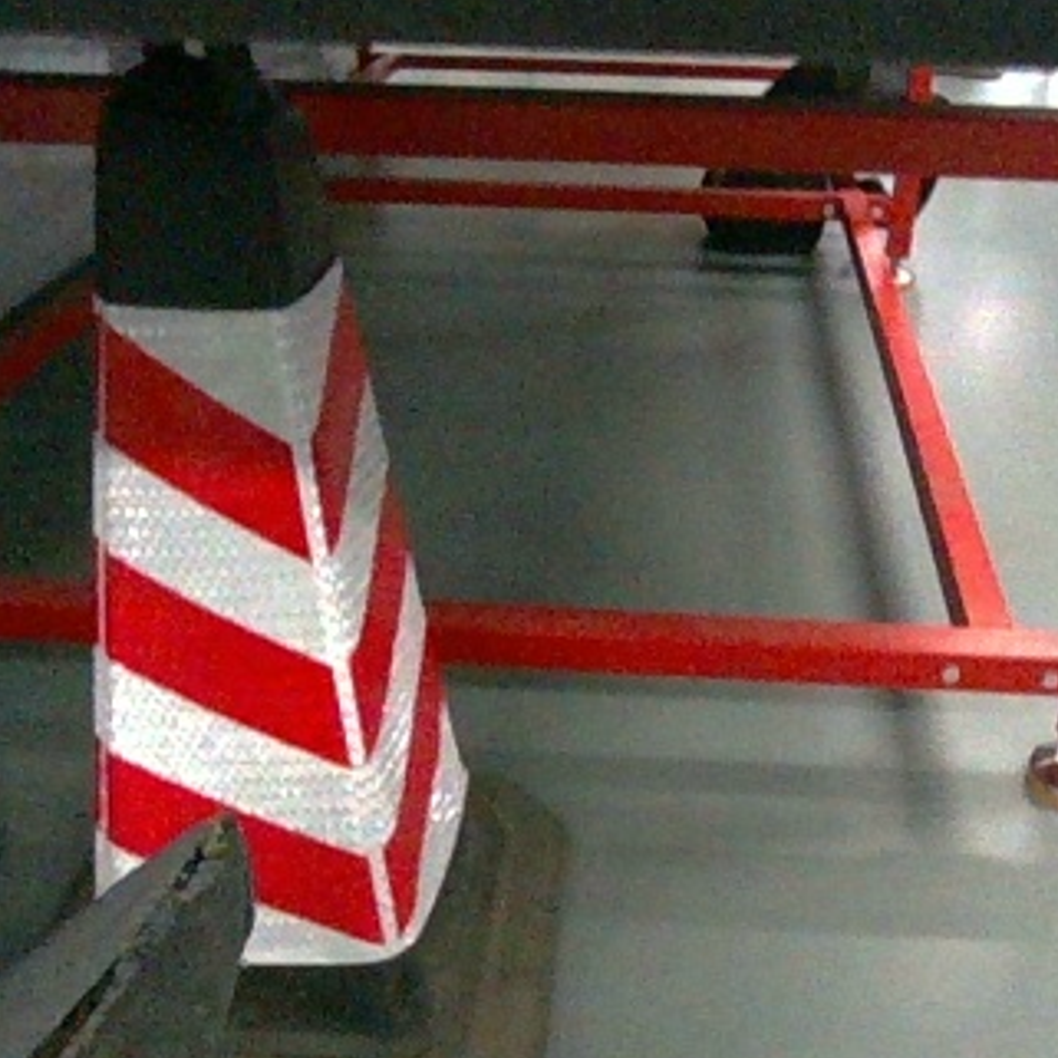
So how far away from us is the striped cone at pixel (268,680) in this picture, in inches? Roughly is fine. 30 in
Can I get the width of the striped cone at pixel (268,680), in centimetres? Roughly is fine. 18 cm
